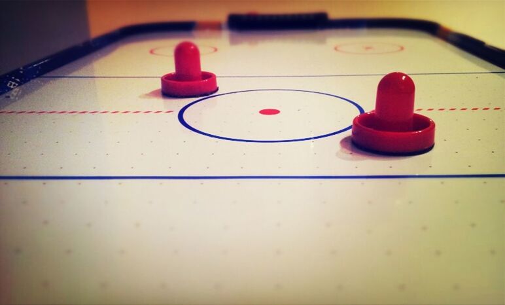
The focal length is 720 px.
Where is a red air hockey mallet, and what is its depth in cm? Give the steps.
Location: (394, 121)
Edge pixels: (392, 154), (396, 72)
Span in the image = sqrt((396 - 392)^2 + (154 - 72)^2) = 82 px
Physical span ≈ 8.4 cm
Depth = focal length * physical span / span in the image = 720 * 8.4 / 82 = 73.8 cm
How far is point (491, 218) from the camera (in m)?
0.616
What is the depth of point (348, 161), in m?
0.710
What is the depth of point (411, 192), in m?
0.652
